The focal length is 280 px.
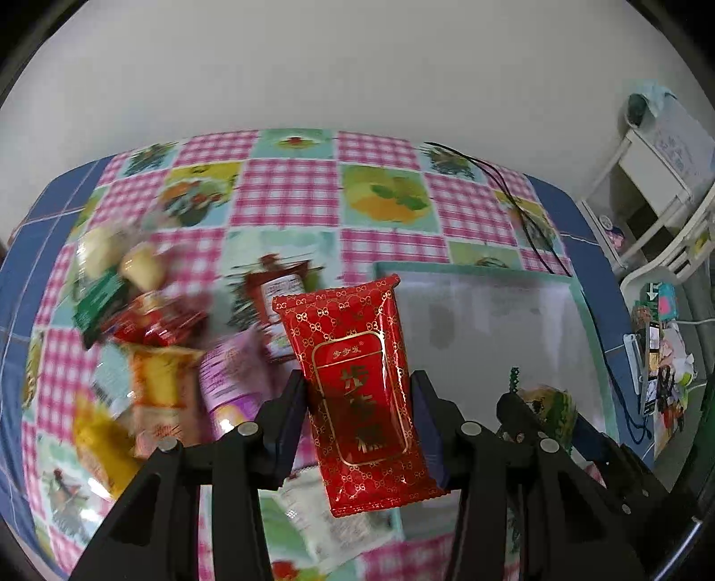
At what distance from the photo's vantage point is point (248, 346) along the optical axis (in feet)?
0.62

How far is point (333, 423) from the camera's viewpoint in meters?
0.11

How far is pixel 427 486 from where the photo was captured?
0.10 m

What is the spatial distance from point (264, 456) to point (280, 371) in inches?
5.90

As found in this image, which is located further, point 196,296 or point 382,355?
point 196,296

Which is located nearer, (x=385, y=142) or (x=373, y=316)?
(x=373, y=316)

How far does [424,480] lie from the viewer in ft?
0.34

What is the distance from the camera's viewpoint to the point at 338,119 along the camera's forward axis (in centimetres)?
36.3

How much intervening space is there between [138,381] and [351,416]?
150mm

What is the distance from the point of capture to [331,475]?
10.7 centimetres

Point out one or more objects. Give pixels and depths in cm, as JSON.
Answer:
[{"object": "checked tablecloth", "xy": [290, 196], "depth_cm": 29.6}]

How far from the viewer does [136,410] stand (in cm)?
13.3

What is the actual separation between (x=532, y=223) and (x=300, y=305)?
400 millimetres

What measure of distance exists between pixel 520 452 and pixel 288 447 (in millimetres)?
73

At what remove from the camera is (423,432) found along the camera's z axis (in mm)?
89

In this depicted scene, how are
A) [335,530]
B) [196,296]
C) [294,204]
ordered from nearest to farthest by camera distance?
[335,530] < [196,296] < [294,204]

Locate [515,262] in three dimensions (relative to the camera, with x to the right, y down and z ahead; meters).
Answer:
(0.213, -0.060, 0.319)

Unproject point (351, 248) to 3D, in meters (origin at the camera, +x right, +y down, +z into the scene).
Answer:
(-0.005, -0.061, 0.281)
